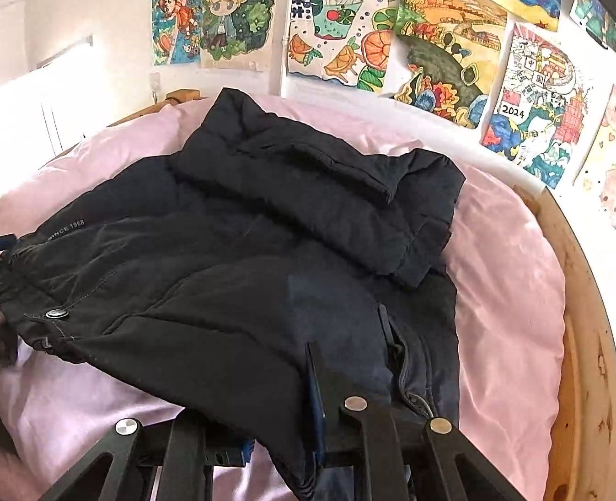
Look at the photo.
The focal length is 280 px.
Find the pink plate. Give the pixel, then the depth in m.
The camera can't see the pink plate from here.
I want to know how far the bed near (511, 281) is from the camera.
0.312 metres.
